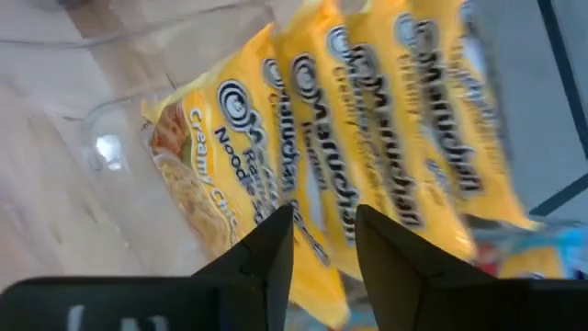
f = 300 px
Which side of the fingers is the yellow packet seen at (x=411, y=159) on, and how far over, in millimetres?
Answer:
41 millimetres right.
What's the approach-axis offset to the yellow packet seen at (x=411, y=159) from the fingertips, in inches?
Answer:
~1.2 inches.
